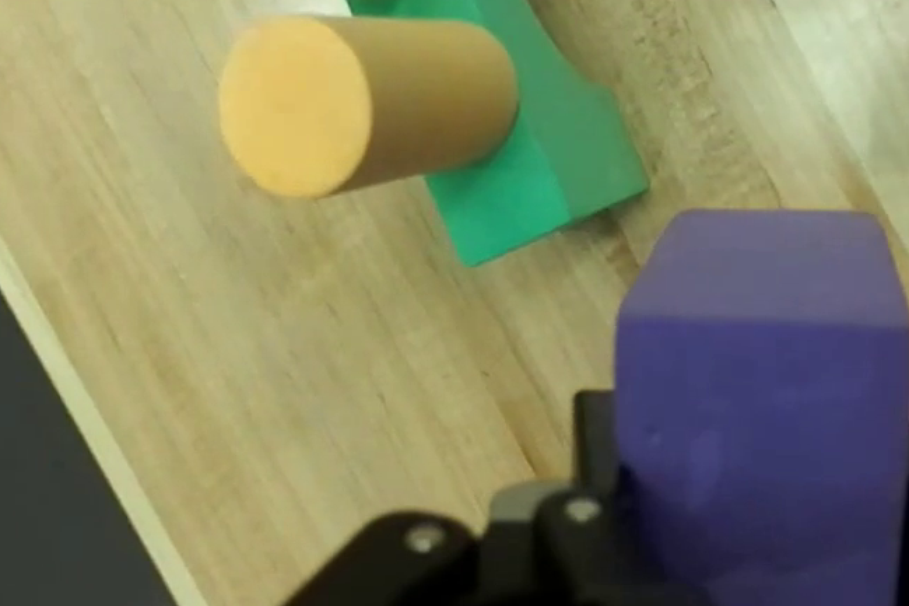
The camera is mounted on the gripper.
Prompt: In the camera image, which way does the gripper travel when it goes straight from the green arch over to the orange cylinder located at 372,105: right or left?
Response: Left.

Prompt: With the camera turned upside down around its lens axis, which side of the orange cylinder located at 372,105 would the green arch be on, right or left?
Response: Left.

